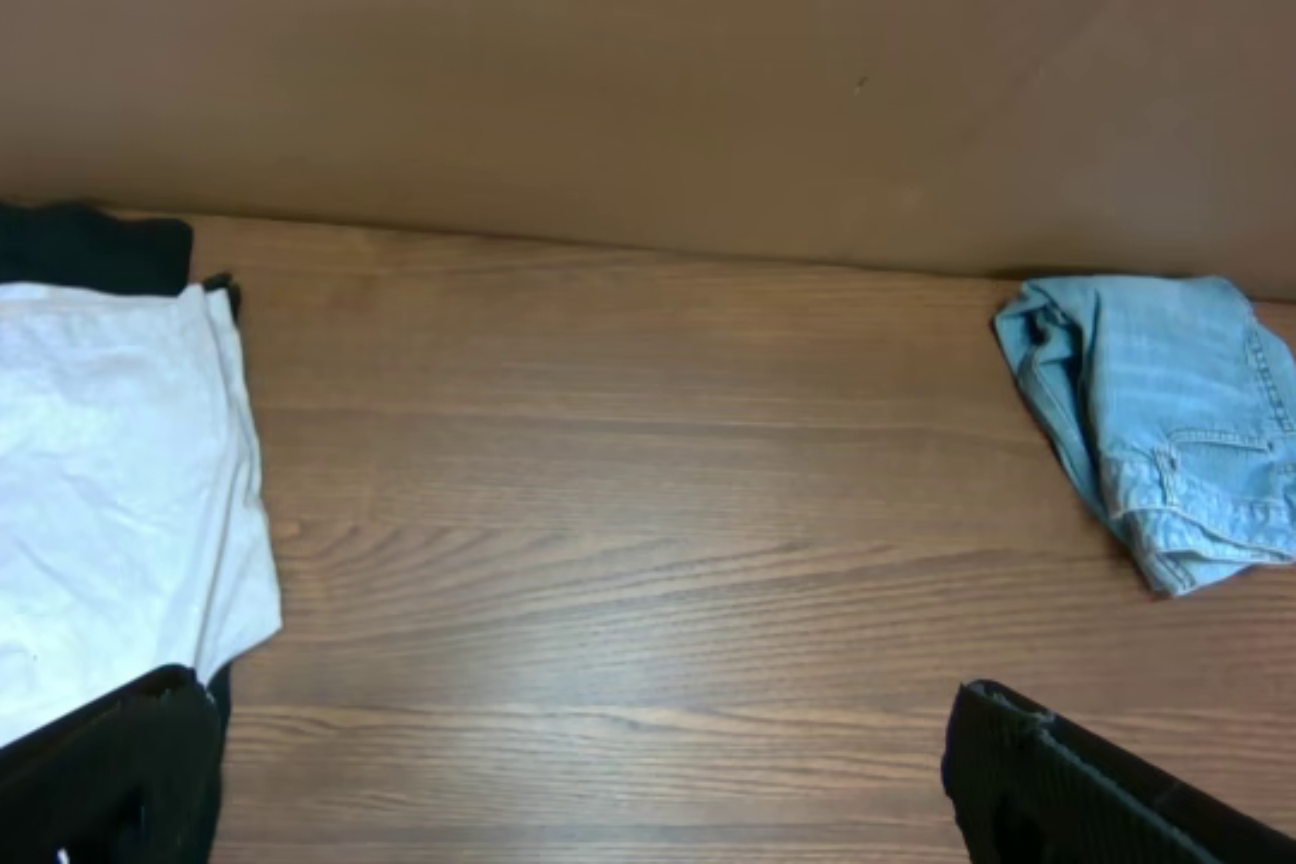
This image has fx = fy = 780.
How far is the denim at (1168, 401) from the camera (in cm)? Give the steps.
Physical size ≈ 25.2 cm
Opposite edges: (1110, 277), (1247, 565)
Size in the image = √((1247 - 1110)² + (565 - 277)²) = 319 px
Distance from the camera = focal length × physical size / size in the image = 780 × 25.2 / 319 = 61.6 cm
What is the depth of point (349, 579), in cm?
53.7
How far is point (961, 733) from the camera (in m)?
0.093
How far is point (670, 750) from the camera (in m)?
0.524
